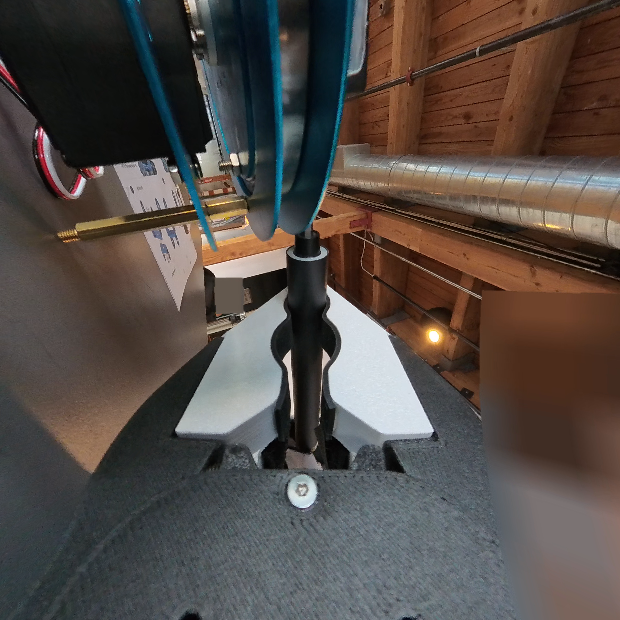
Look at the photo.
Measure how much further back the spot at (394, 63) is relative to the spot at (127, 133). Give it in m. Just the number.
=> 2.309
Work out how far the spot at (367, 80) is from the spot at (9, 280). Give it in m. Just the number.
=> 4.258
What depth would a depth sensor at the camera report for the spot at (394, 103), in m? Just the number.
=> 2.511
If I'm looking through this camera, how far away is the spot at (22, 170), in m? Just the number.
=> 0.080
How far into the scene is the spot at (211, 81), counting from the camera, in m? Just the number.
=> 0.084
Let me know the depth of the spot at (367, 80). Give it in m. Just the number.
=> 3.178
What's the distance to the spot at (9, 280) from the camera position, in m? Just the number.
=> 0.062
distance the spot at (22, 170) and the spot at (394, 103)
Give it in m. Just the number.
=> 3.248
